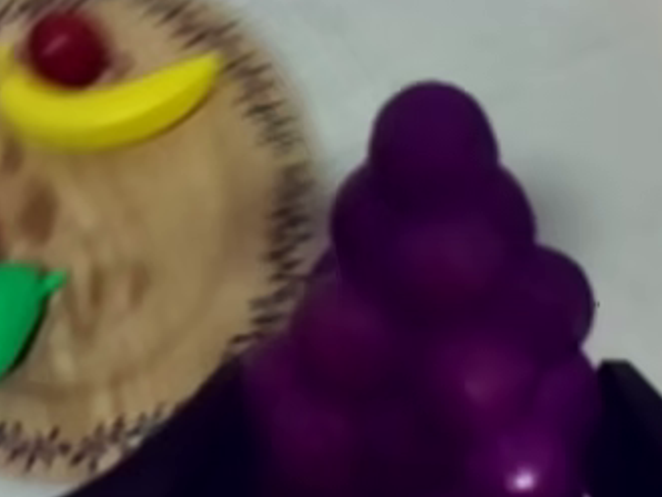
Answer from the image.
<question>Quick one: depth of the spot at pixel (320, 61)? [cm] Round it. Just the number.</question>
<answer>45</answer>
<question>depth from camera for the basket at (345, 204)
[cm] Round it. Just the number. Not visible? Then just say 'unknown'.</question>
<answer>unknown</answer>
<question>At which pixel can you see a round wooden board, and how far away, in cm? Not visible? Then just say 'unknown'.</question>
<answer>(139, 236), 43 cm</answer>
